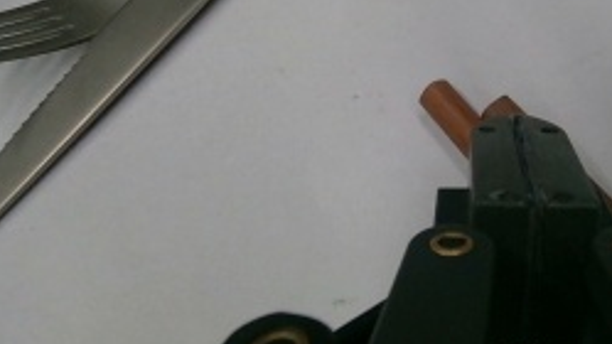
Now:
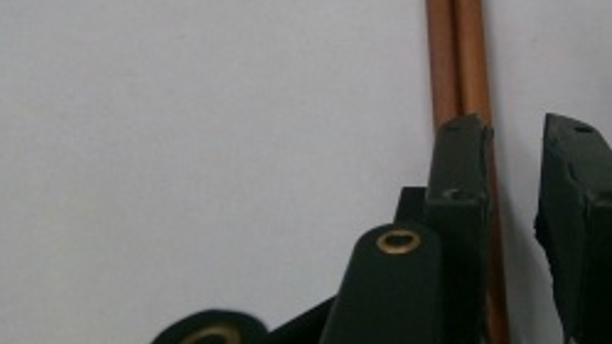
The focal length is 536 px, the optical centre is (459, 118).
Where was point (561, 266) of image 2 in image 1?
on the gripper
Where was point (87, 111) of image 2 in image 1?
out of view
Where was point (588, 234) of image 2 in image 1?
on the gripper
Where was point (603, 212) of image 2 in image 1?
on the gripper
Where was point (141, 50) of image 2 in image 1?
out of view
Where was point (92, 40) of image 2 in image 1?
out of view
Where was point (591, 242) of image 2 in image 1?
on the gripper
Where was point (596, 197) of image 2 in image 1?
on the gripper
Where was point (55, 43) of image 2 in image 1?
out of view
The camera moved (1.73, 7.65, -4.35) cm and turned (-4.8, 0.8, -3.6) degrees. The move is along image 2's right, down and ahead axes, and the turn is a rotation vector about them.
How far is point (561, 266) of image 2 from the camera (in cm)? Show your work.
In image 1: it moves with the camera, so can't triangulate
Depth by eye ≈ 8.3 cm
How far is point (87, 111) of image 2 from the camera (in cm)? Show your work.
In image 1: out of view, so can't triangulate
Depth by eye ≈ 13.7 cm
